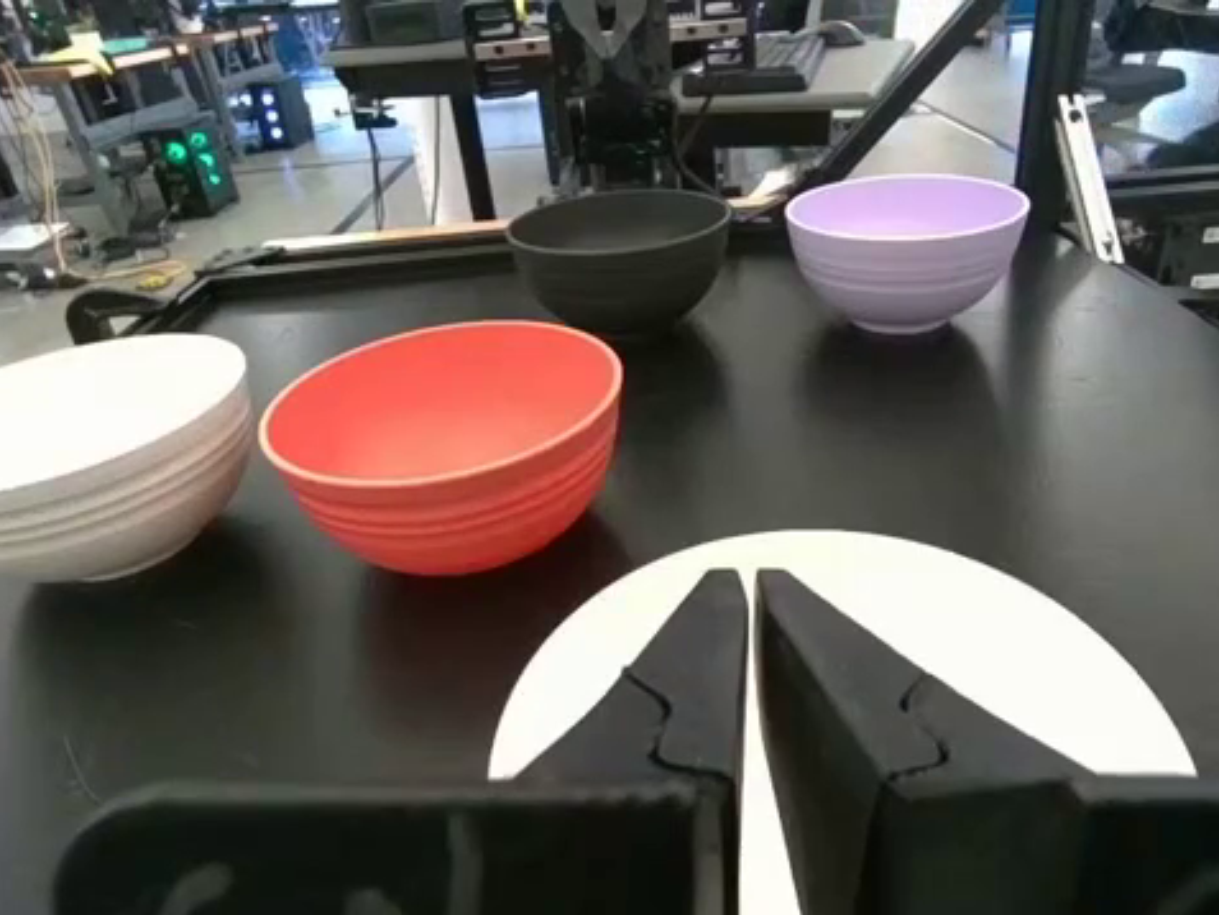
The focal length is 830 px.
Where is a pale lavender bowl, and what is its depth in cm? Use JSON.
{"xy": [890, 244], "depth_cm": 47.2}
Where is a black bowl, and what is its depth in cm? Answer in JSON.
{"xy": [647, 272], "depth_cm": 50.6}
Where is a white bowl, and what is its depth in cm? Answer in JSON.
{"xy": [39, 433], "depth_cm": 40.4}
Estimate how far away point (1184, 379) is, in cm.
47.2
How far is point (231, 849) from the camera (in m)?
0.03
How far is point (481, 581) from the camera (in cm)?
36.0
